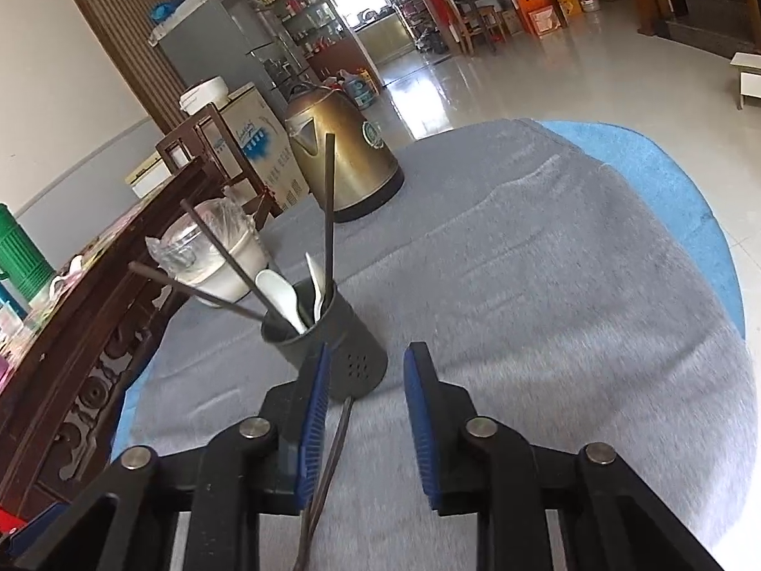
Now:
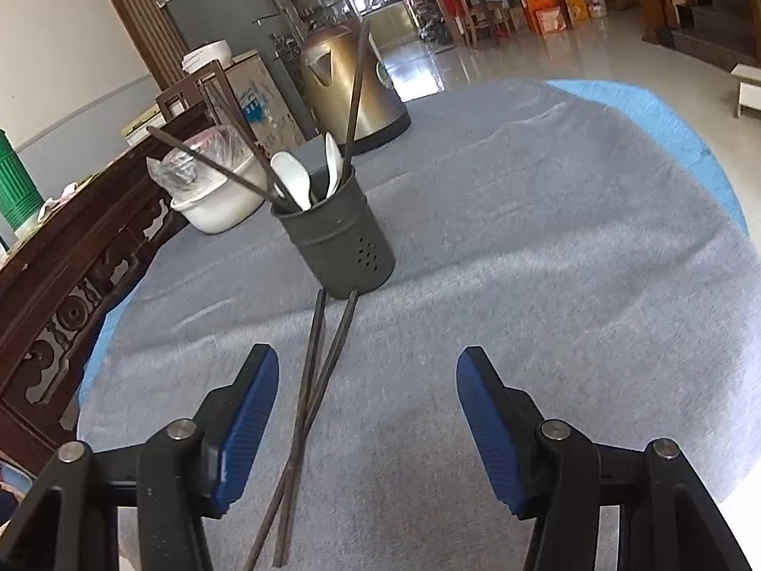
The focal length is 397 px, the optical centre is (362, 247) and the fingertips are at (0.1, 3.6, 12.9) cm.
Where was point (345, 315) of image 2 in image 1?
[341, 421]
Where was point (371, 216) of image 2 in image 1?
[359, 325]
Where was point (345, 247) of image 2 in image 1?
[335, 364]
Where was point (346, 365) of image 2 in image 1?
[343, 472]
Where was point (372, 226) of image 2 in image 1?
[360, 336]
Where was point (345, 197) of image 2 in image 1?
[331, 318]
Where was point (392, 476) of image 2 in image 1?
out of view
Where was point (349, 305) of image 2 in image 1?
[345, 411]
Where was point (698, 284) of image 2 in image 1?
[679, 401]
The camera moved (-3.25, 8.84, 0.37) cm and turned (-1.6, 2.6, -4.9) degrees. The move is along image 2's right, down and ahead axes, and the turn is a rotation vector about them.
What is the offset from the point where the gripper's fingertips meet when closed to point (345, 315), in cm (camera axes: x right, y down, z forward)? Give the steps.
In image 1: (341, 421)
Lens distortion: too large to triangulate
Depth by eye ≈ 33.1 cm
Right of the camera = (x − centre x) × depth / focal length = (345 − 362) × 33.1 / 397 = -1.4 cm
Down from the camera = (y − centre y) × depth / focal length = (315 − 247) × 33.1 / 397 = 5.7 cm
Offset = (right, down, depth) − fingertips = (-1.4, 5.7, 33.1) − (0.1, 3.6, 12.9) = (-1.5, 2.1, 20.2) cm
Between the fingers? no
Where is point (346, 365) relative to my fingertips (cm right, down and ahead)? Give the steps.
In image 1: (343, 472)
Lens distortion: too large to triangulate
Depth by eye ≈ 29.6 cm
Right of the camera ≈ -1.2 cm
Down from the camera ≈ 9.0 cm
Offset = (right, down, depth) − fingertips = (-1.2, 9.0, 29.6) − (0.1, 3.6, 12.9) = (-1.3, 5.4, 16.7) cm
Between the fingers? no
